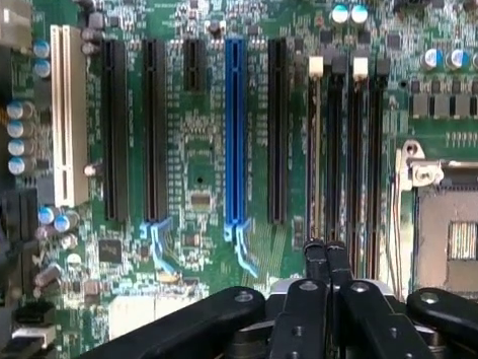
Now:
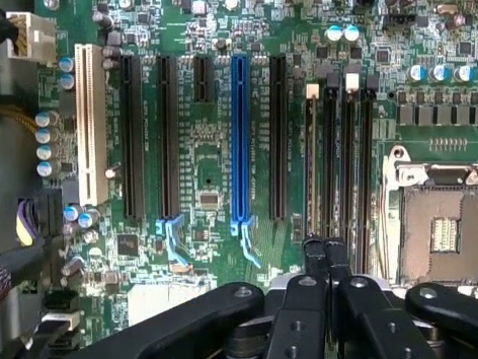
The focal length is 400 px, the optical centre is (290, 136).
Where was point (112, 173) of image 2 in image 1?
[92, 171]
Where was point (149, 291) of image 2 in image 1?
[133, 303]
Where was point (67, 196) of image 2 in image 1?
[42, 196]
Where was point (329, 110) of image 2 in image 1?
[334, 100]
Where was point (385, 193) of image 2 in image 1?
[397, 193]
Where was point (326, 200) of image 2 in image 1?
[331, 201]
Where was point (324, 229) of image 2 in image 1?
[329, 234]
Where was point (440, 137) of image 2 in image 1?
[457, 131]
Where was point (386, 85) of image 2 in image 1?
[397, 73]
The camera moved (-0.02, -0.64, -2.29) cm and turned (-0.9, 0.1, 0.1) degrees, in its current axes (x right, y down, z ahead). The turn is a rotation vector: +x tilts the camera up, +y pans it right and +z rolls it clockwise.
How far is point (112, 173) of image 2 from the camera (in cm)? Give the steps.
In image 1: (92, 171)
Lens distortion: small
With the camera's turn undone = (92, 171) rotated by (0.9, -0.1, -0.1) degrees = (91, 165)
Shift in x = 91 − 112 = -21 px
Pixels from centre = 91 − 290 = -199 px
Depth = (focal length × move right − pixels from centre × move ahead) / shift = (400 × (-0.02) − (-199) × (-2.29)) / (-21) = (-8 − 455.71) / (-21) = -463.71 / (-21) = 22.1 cm
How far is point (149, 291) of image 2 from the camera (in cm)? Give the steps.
In image 1: (133, 303)
Lens distortion: small
With the camera's turn undone = (133, 303) rotated by (0.9, -0.1, -0.1) degrees = (133, 296)
Shift in x = 133 − 149 = -16 px
Pixels from centre = 133 − 290 = -157 px
Depth = (focal length × move right − pixels from centre × move ahead) / shift = (400 × (-0.02) − (-157) × (-2.29)) / (-16) = (-8 − 359.53) / (-16) = -367.53 / (-16) = 23.0 cm
